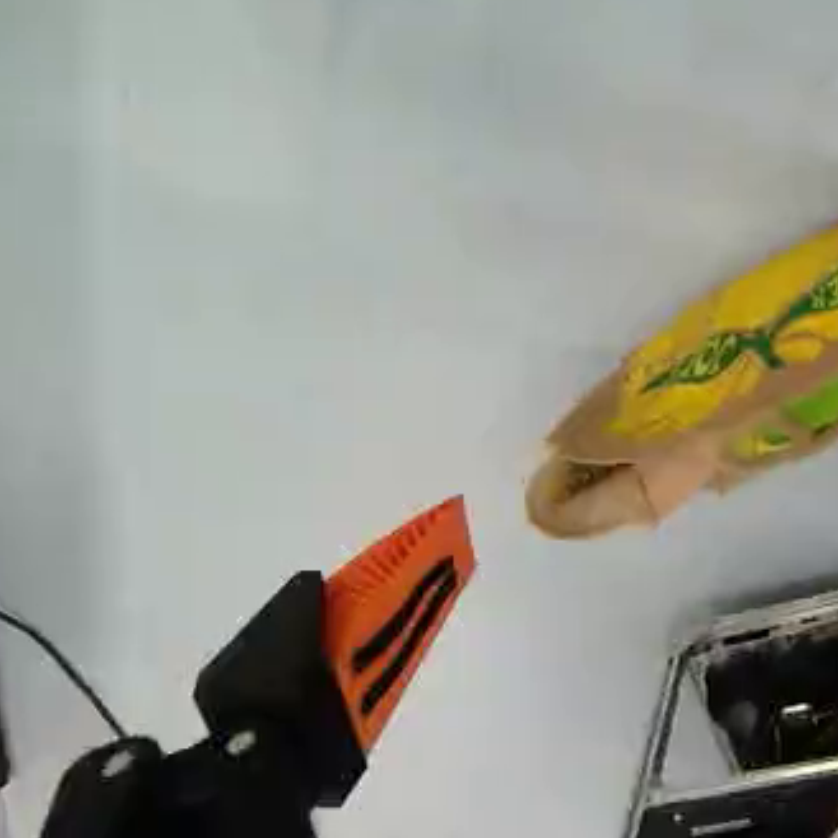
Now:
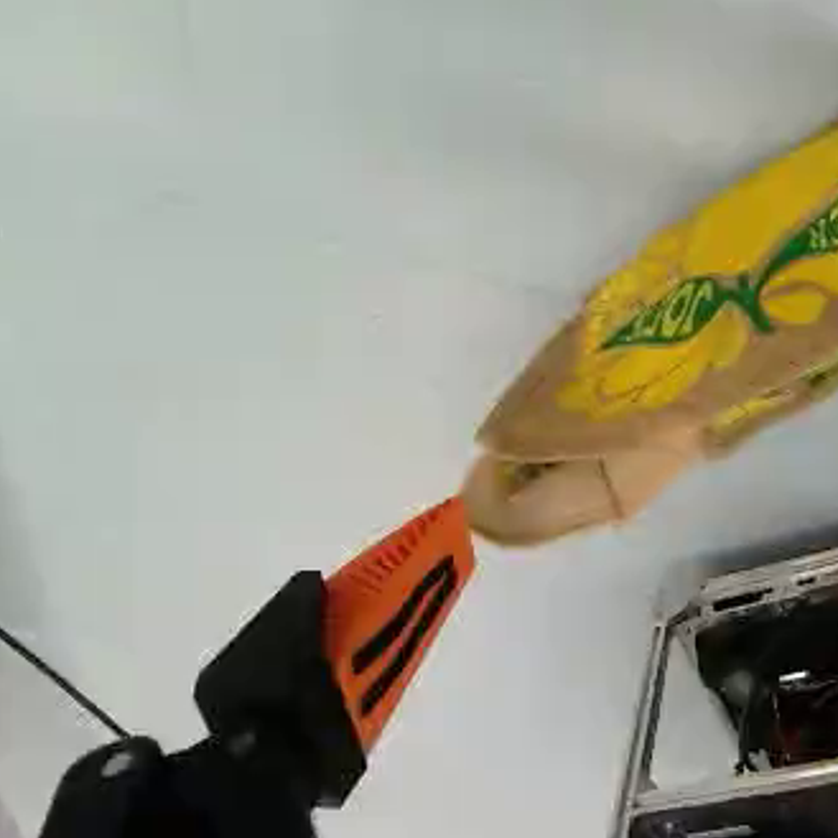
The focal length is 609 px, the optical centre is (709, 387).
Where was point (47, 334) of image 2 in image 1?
[164, 371]
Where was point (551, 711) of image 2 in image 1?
[561, 758]
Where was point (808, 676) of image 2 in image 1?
[809, 708]
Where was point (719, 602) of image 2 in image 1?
[729, 638]
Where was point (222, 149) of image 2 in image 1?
[345, 226]
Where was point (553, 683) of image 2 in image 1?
[566, 727]
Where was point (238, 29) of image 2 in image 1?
[373, 137]
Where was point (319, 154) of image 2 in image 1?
[422, 233]
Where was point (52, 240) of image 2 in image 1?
[187, 292]
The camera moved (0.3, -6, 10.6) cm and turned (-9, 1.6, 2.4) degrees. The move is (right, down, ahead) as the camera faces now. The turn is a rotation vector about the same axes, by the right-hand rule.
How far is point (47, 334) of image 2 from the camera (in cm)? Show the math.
Same point in image 1: (164, 371)
Lens distortion: too large to triangulate
Estimated depth ≈ 74.3 cm
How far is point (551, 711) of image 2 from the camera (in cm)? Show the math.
Same point in image 1: (561, 758)
Lens distortion: small
With the camera's turn undone = (561, 758) rotated by (9, -1.6, -2.4) degrees = (568, 645)
Disparity in y = 645 - 711 = -66 px
Pixels from centre = 645 - 387 = 258 px
Depth = (focal length · move down - pixels from centre · move ahead) / disparity = (609 · (-6) - 258 · 10.6) / (-66) = (-3654 - 2734.8) / (-66) = -6388.8 / (-66) = 96.8 cm
